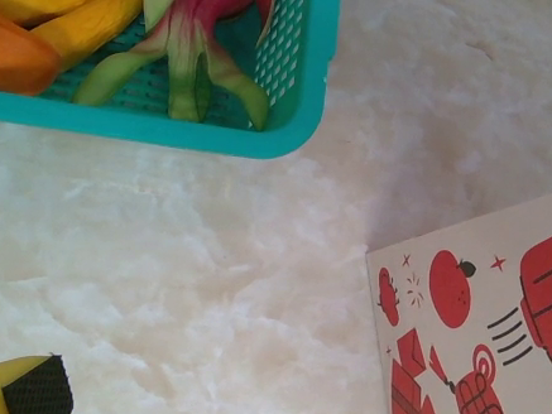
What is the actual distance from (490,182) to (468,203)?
0.028 m

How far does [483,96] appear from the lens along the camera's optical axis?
398 mm

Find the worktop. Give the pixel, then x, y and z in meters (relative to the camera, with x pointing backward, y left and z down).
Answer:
[166, 275], at (-0.328, 0.071, 0.045)

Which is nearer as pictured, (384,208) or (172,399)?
(172,399)

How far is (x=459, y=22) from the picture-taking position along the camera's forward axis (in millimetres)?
411

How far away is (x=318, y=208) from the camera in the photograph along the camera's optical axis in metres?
0.354

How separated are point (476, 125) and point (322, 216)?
6.00 inches

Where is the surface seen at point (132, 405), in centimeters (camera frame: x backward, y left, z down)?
(-30.8, 8.7, 12.1)

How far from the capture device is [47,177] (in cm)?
33.1

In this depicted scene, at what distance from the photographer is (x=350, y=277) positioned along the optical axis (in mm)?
347

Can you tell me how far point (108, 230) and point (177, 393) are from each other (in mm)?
112

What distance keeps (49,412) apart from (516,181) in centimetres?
37.9

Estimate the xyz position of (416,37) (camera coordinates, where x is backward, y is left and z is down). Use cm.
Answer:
(-40.0, -11.6, -14.0)

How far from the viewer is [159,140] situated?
24.2cm

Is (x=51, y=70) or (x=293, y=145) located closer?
(x=293, y=145)

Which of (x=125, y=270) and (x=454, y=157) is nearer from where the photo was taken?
(x=125, y=270)

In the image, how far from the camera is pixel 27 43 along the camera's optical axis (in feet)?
0.909

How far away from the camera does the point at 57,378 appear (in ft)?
0.311
